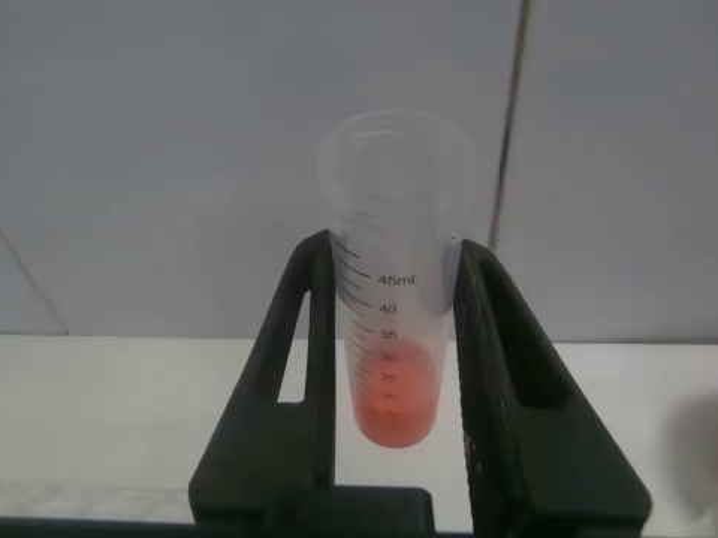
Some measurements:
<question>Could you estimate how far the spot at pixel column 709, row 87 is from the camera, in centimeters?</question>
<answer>28.5</answer>
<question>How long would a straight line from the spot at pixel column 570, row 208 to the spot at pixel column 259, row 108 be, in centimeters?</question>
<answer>22.3</answer>
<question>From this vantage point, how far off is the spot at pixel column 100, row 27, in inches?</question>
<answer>11.2</answer>
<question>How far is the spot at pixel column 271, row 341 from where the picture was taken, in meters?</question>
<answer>0.090</answer>
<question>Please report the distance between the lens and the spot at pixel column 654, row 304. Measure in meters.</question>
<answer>0.395</answer>
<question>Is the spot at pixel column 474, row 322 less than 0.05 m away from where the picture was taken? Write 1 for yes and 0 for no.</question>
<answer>0</answer>
